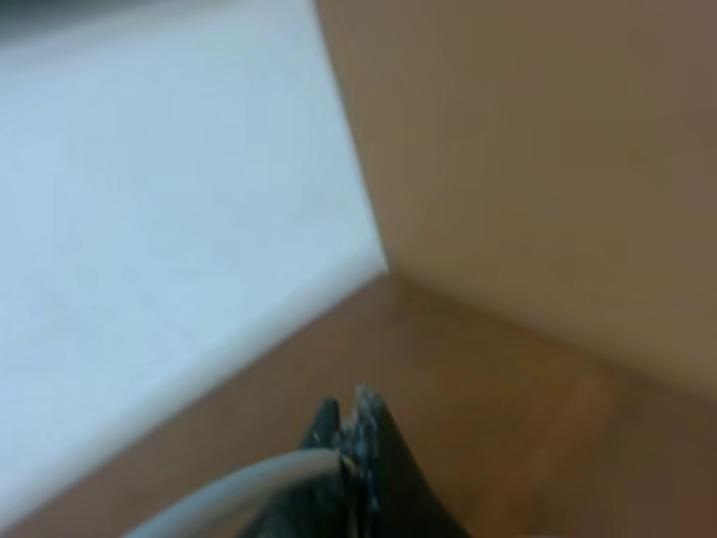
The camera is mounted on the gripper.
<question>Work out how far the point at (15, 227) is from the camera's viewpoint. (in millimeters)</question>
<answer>Its depth is about 387 millimeters.</answer>
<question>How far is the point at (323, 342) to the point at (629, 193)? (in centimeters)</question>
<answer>Straight line: 34.6 centimeters.</answer>
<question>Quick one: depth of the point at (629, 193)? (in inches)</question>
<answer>It's about 14.0 inches away.</answer>
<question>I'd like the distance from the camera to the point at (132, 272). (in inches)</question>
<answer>It's 17.9 inches away.</answer>
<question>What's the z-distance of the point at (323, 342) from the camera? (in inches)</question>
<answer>Approximately 22.3 inches.</answer>
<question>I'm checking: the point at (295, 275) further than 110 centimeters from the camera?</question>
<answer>No</answer>
